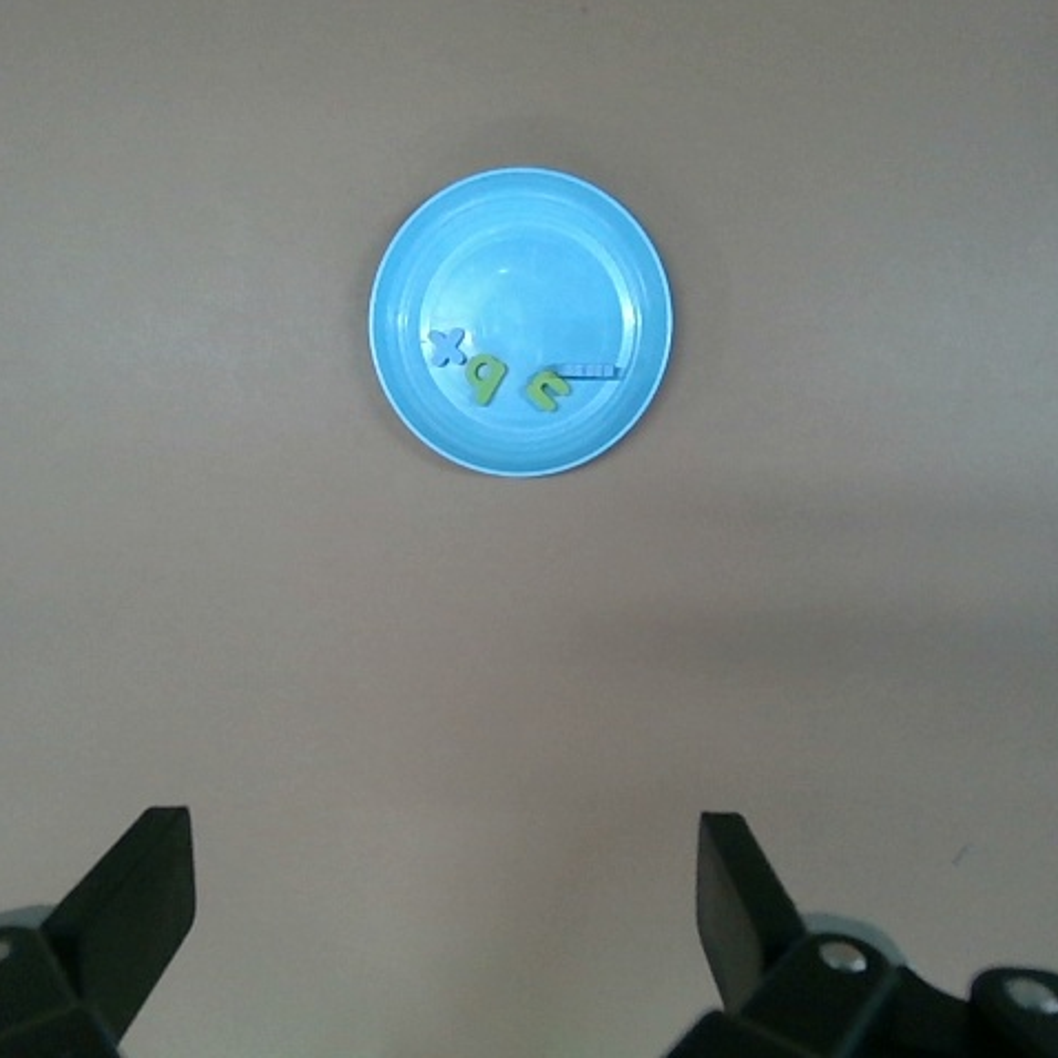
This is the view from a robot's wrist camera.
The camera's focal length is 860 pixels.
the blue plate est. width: 19.9 centimetres
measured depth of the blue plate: 58.3 centimetres
